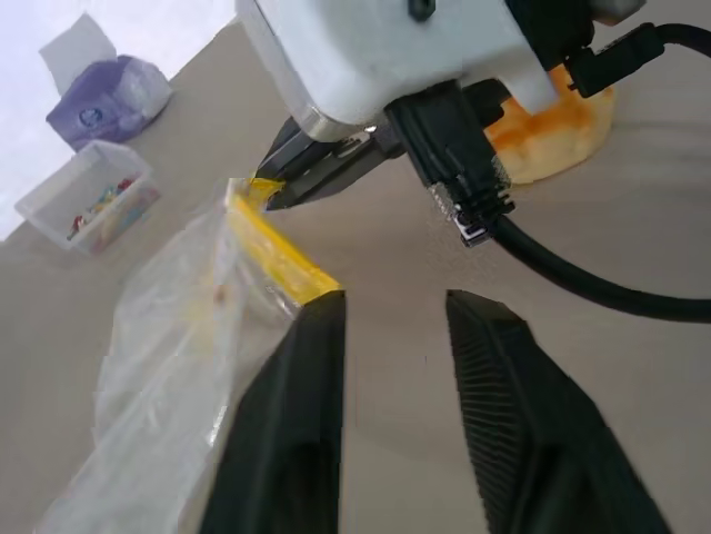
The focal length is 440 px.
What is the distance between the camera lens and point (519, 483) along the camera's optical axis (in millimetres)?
62

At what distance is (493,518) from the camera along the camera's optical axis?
0.228 ft

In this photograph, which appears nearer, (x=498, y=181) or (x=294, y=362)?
(x=294, y=362)

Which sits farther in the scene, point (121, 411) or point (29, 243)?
point (29, 243)

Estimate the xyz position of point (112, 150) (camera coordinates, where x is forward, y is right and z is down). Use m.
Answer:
(0.419, -0.235, -0.116)

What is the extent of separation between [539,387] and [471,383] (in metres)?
0.019

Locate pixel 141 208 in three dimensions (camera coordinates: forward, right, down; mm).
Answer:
(412, -203, -59)

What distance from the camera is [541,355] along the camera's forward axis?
0.071 m

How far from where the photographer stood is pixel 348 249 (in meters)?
0.250

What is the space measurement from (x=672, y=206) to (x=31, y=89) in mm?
853

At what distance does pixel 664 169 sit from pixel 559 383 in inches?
7.10

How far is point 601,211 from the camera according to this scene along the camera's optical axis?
0.196 metres

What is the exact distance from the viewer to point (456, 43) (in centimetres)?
9.2

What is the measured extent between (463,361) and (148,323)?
0.251 m

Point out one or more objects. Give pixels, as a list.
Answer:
- clear plastic bag (168, 335)

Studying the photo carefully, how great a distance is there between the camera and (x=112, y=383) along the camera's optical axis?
0.260 meters

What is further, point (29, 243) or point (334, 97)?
point (29, 243)

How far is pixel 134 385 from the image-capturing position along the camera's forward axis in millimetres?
250
